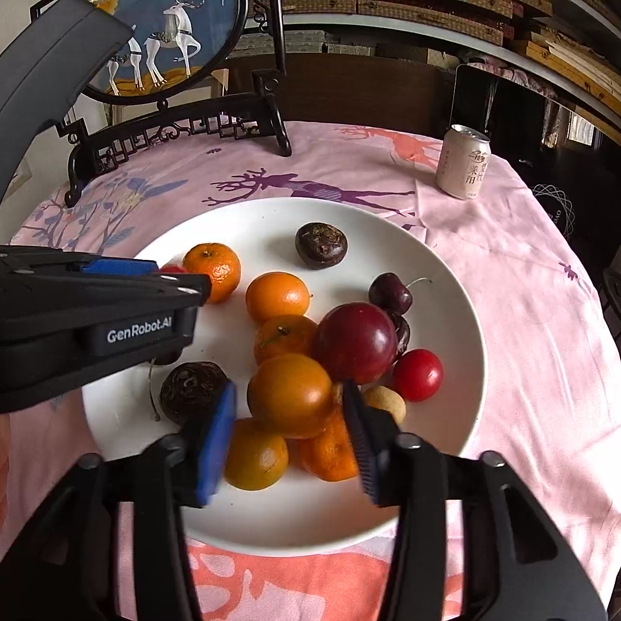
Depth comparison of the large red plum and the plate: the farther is the plate.
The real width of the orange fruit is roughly 36 millimetres.
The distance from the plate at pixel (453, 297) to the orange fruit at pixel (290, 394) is 136 millimetres.
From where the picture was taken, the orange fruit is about 110 millimetres away.
